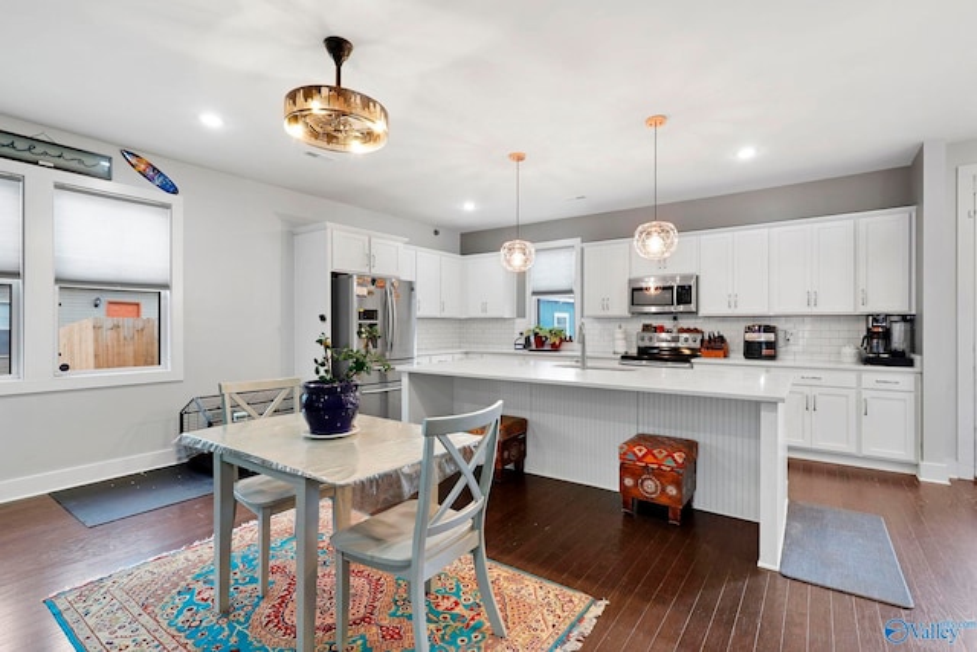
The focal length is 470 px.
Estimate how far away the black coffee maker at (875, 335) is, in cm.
425.0
